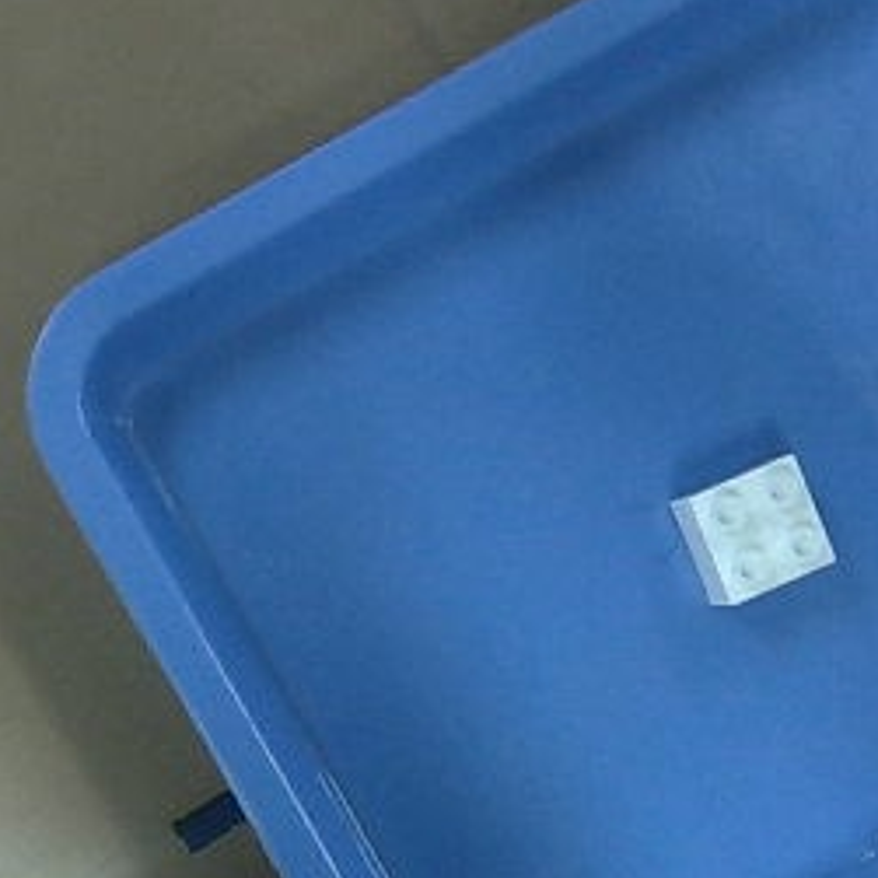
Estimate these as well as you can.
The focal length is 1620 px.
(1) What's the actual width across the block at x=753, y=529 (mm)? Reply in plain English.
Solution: The physical width of the block at x=753, y=529 comes out to 36mm.
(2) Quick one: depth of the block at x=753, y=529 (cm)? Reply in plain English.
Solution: The block at x=753, y=529 sits 44.5cm from the camera.
